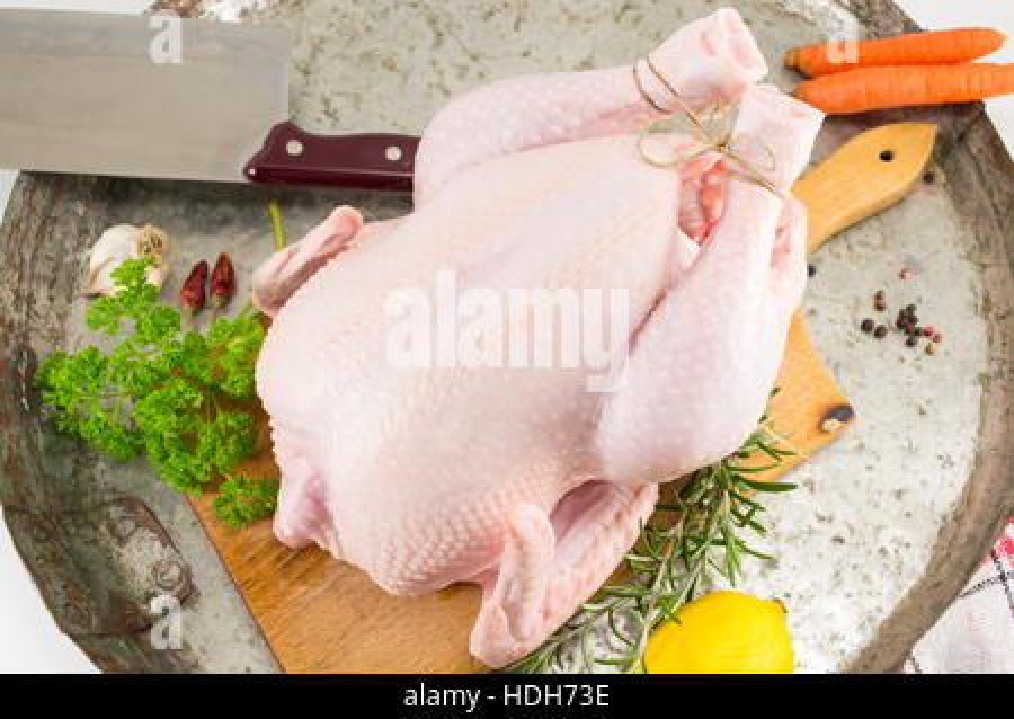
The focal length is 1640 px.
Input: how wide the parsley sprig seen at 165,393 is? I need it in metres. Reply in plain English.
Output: Around 0.097m across.
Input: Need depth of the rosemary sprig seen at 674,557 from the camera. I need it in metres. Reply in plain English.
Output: Somewhere near 0.782m.
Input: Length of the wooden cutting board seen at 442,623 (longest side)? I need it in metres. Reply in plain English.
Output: around 0.397m
